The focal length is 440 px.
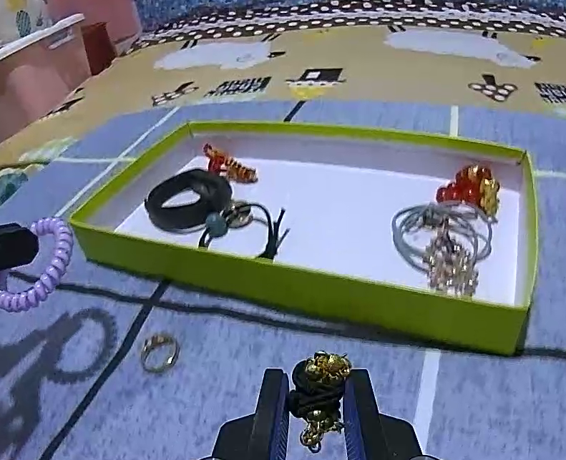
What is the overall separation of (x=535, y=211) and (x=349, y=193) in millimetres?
130

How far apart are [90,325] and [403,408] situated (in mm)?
179

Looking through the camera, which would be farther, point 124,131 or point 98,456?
point 124,131

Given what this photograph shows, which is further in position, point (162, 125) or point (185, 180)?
point (162, 125)

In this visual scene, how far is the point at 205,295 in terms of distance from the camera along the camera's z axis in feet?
0.791

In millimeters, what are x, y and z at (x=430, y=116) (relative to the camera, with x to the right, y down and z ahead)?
(134, -107, 383)

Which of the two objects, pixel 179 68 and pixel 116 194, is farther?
pixel 179 68

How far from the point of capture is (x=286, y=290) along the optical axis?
213mm

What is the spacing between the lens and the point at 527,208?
233 millimetres

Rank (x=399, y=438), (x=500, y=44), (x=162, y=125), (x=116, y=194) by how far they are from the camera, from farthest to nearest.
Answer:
(x=500, y=44)
(x=162, y=125)
(x=116, y=194)
(x=399, y=438)

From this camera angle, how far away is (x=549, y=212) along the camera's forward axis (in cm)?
25.3

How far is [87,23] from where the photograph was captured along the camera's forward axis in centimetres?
144.7

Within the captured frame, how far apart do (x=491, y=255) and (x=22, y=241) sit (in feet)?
0.831

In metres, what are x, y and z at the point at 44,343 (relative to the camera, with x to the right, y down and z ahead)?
(-0.145, 0.064, 0.232)

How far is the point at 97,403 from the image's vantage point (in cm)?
19.1

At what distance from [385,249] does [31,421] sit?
0.219 m

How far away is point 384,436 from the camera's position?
8.5 cm

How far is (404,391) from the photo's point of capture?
0.574 ft

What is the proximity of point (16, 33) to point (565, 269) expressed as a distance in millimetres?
1233

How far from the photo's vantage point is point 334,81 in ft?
2.330

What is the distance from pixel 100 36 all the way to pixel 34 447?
146.9 centimetres

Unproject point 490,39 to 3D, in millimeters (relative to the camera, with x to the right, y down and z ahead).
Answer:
(479, -464, 895)

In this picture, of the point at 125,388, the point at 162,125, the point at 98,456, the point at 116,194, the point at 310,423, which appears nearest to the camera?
the point at 310,423
